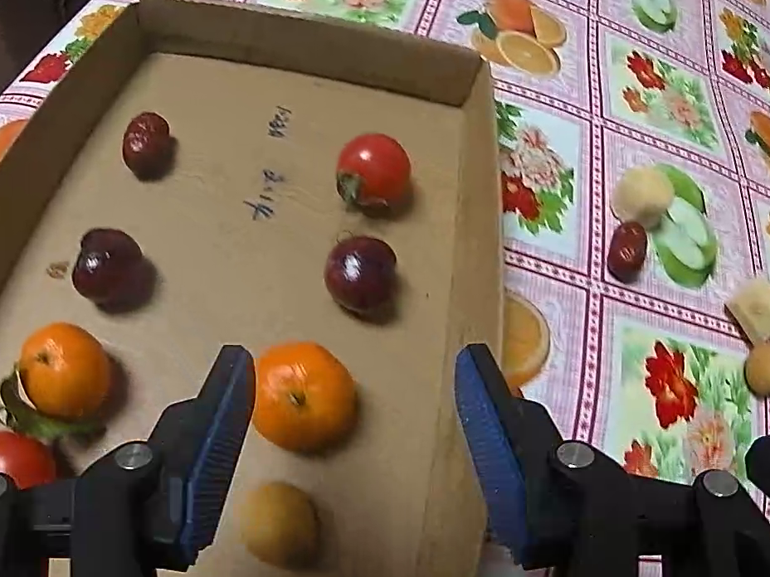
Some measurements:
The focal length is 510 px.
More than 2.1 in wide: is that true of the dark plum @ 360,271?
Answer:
No
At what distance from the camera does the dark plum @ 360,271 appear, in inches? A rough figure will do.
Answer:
It's 7 in away.
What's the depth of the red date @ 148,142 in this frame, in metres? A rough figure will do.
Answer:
Somewhere near 0.22 m.
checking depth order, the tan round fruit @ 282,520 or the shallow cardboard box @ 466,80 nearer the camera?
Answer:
The closer one is the tan round fruit.
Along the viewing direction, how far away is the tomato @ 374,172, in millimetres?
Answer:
212 mm or so.
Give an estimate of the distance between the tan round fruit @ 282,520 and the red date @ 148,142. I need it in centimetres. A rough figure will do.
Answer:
My estimate is 17 cm.
